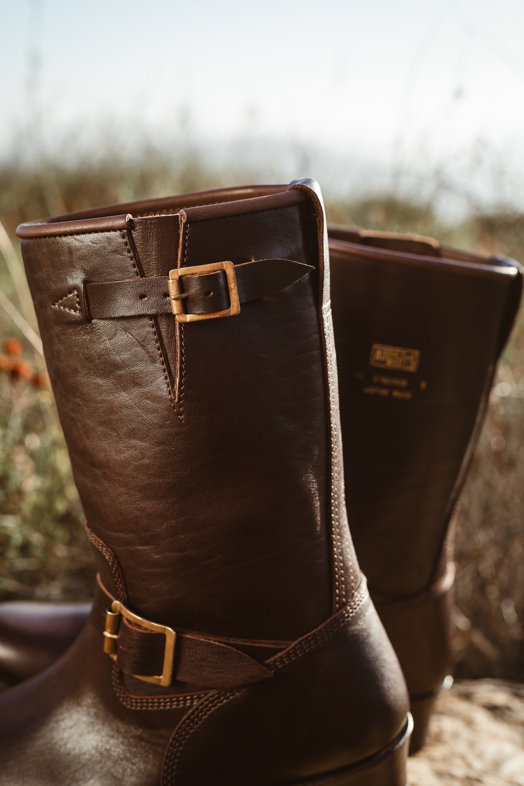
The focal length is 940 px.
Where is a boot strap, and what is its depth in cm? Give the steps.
Position in the image: (199, 649)
Opposite edges: (105, 647), (343, 626)
Apparent size = sqrt((343 - 105)**2 + (647 - 626)**2) = 239 px
Real size ~ 10.7 cm
Depth = focal length * real size / apparent size = 940 * 10.7 / 239 = 42.1 cm
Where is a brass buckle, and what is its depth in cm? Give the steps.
Position in the image: (142, 623)
Opposite edges: (107, 611), (172, 670)
Apparent size = sqrt((172 - 107)**2 + (670 - 611)**2) = 88 px
Real size ~ 4.0 cm
Depth = focal length * real size / apparent size = 940 * 4.0 / 88 = 42.7 cm
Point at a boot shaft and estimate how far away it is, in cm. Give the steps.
Position in the image: (200, 412)
Opposite edges: (150, 204), (260, 638)
Apparent size = sqrt((260 - 150)**2 + (638 - 204)**2) = 448 px
Real size ~ 19.3 cm
Depth = focal length * real size / apparent size = 940 * 19.3 / 448 = 40.5 cm
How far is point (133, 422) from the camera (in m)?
0.400
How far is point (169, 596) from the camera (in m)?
0.419
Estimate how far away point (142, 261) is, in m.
0.384
